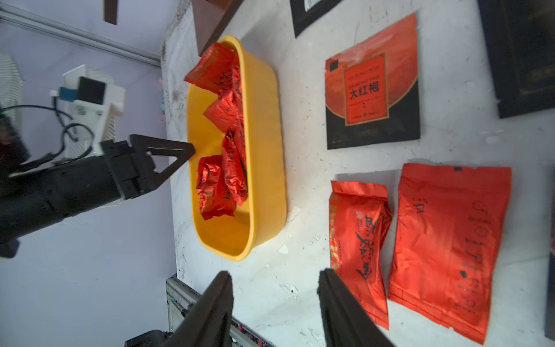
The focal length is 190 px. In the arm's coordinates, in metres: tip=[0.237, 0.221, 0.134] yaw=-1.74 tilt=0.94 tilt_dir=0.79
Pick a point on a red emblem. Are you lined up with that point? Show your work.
Red emblem: pixel (372, 89)
Where the gripper would land if lowered straight down: (364, 237)
Gap right in the image ≈ 0.003 m
Gap up in the image ≈ 0.116 m
Image right, in the arm's axes = (cos(yaw), sin(yaw)) = (cos(-1.74), sin(-1.74)) = (-0.168, -0.986)
Image up, in the arm's axes = (-sin(yaw), cos(yaw)) = (0.986, -0.168)
Move = gap right * image right + gap up * image up = 0.003 * (-0.168, -0.986) + 0.116 * (0.986, -0.168) = (0.114, -0.022) m
Goal = tip + move = (0.237, 0.221) + (0.114, -0.022) = (0.351, 0.199) m
Distance to move = sqrt(0.114^2 + (-0.022)^2) = 0.116 m
Lined up (within 0.02 m)? 0.116 >= 0.02, so no
